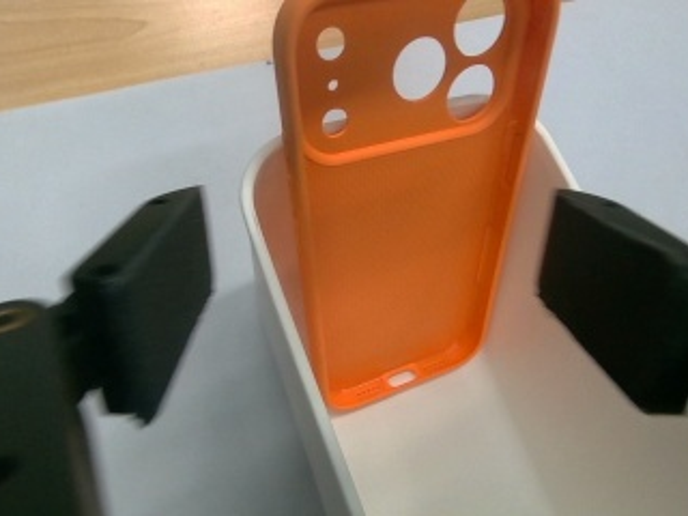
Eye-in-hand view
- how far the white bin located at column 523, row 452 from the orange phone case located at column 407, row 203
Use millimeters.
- approx 126 mm
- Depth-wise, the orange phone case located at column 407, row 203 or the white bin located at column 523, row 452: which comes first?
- The orange phone case is the nearer one.
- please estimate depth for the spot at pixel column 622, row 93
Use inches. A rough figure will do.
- 11 in or so.
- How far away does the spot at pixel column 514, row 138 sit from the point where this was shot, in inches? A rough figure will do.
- Roughly 6 in.
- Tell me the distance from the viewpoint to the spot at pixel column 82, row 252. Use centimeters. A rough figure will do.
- I'd say 20 cm.
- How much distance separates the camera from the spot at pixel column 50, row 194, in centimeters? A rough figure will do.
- It's roughly 20 cm from the lens.
